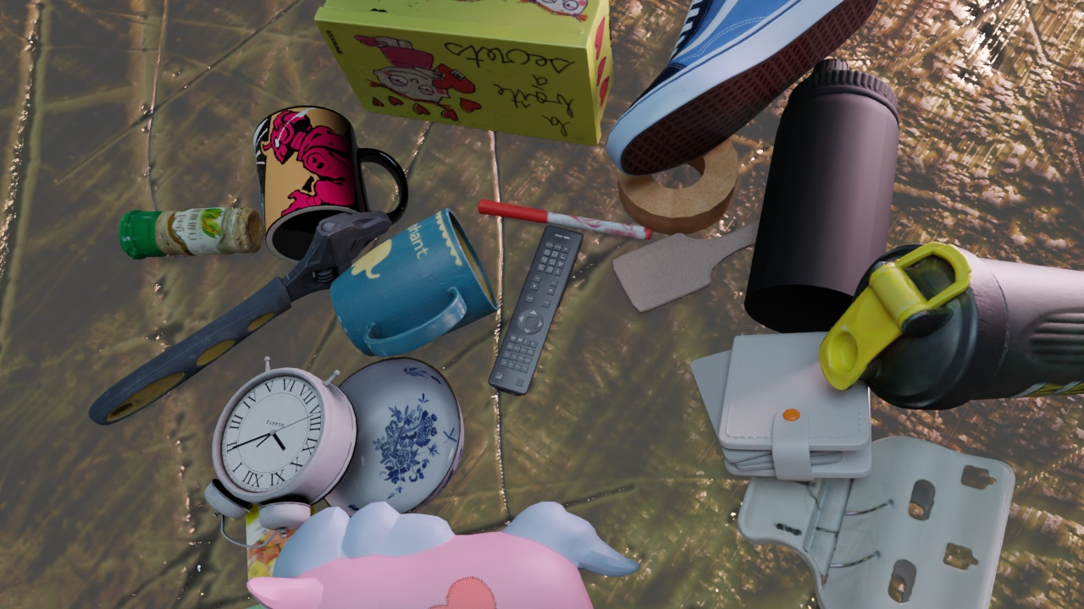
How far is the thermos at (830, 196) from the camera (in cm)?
55.9
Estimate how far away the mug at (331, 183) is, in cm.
63.1
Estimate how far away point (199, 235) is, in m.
0.625
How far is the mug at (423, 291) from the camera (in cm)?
56.2
